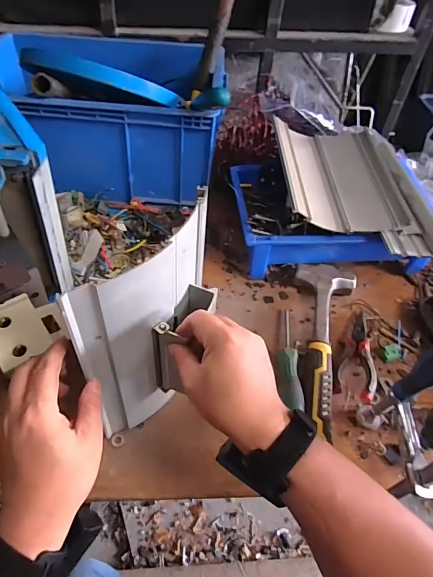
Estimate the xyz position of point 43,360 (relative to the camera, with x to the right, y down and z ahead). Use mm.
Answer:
(-139, 58, 301)

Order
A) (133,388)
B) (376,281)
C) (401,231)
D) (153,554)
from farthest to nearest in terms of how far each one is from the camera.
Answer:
(153,554) → (376,281) → (401,231) → (133,388)

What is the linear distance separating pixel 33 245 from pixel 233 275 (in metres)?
0.31

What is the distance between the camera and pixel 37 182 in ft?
1.29

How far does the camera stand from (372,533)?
0.26 meters

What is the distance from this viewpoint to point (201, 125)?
621mm

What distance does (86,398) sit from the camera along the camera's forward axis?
31.0 cm

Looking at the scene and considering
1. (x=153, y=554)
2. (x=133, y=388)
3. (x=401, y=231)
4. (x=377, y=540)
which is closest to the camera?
(x=377, y=540)

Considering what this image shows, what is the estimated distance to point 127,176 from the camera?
69.4 cm

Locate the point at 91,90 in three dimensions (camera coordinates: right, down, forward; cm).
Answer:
(-21.3, -33.1, 65.6)

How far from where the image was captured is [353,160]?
0.67 metres

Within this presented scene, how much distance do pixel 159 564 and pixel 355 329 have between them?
77.5 cm

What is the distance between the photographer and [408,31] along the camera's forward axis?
3.189ft

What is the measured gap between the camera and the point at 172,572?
897 millimetres

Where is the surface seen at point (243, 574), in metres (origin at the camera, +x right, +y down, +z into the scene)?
(0.061, 0.684, 0.904)

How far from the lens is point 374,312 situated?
607 mm

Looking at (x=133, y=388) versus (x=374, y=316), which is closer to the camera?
(x=133, y=388)

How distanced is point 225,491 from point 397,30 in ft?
3.56

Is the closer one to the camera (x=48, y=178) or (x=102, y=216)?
(x=48, y=178)

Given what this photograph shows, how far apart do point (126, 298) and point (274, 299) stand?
0.35 metres

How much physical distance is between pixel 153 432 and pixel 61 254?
0.844 ft

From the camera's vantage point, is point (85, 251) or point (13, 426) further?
point (85, 251)

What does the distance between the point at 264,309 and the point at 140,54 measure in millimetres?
667
